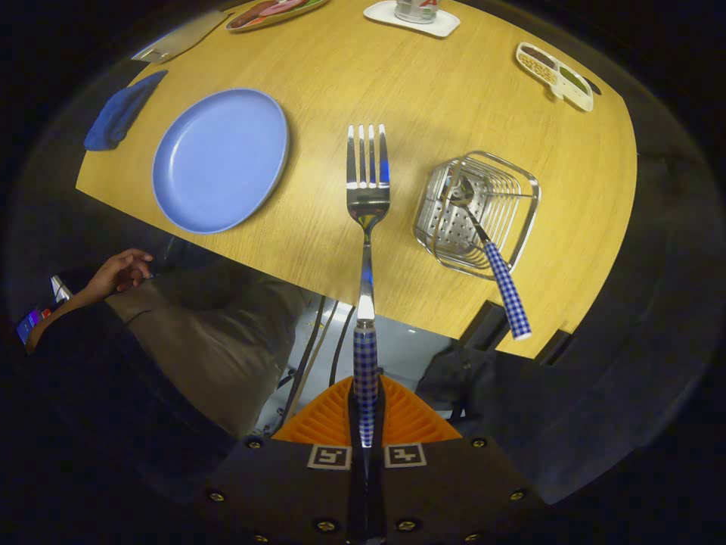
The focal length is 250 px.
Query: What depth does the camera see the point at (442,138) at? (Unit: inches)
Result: Roughly 8.8 in from the viewpoint.
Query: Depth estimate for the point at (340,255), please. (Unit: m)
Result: 0.284 m.
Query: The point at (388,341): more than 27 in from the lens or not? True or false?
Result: true
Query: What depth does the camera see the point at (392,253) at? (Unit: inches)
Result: It's 11.0 in away.
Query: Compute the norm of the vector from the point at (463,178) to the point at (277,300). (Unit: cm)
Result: About 42.4 cm apart.
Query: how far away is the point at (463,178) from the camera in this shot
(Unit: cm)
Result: That's 23.1 cm.
